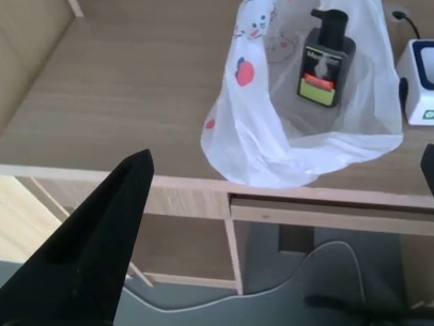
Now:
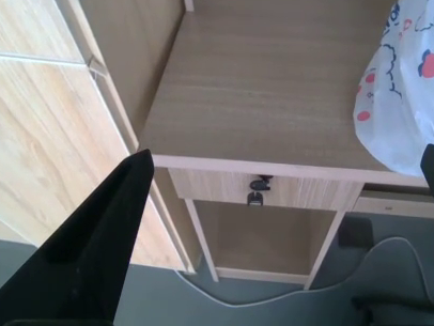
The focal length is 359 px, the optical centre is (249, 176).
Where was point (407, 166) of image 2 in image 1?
[239, 175]
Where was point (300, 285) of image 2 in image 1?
[234, 290]
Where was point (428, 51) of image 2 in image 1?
[242, 59]
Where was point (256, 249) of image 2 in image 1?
[186, 254]
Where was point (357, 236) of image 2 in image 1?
[297, 241]
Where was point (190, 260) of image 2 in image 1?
hidden
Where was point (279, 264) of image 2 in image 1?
[208, 269]
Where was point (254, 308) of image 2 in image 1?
[187, 313]
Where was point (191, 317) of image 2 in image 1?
[123, 323]
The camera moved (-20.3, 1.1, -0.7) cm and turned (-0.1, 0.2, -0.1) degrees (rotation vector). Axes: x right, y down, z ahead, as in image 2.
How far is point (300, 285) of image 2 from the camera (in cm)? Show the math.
Same point in image 1: (234, 290)
Lens distortion: small
With the camera's turn undone = (234, 290) rotated by (0.1, -0.2, 0.1) degrees = (233, 289)
Parallax in x = 233 − 300 = -67 px
Pixels from centre = 233 − 249 = -16 px
Depth = (focal length × move right − pixels from centre × move ahead) / parallax = (359 × (-20.3) − (-16) × (-0.7)) / (-67) = (-7287.7 − 11.2) / (-67) = -7298.9 / (-67) = 108.9 cm
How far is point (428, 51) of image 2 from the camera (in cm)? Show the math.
Same point in image 1: (242, 59)
Lens distortion: small
With the camera's turn undone = (242, 59) rotated by (0.1, -0.2, 0.1) degrees = (241, 58)
Parallax in x = 241 − 428 = -187 px
Pixels from centre = 241 − 249 = -8 px
Depth = (focal length × move right − pixels from centre × move ahead) / parallax = (359 × (-20.3) − (-8) × (-0.7)) / (-187) = (-7287.7 − 5.6) / (-187) = -7293.3 / (-187) = 39.0 cm
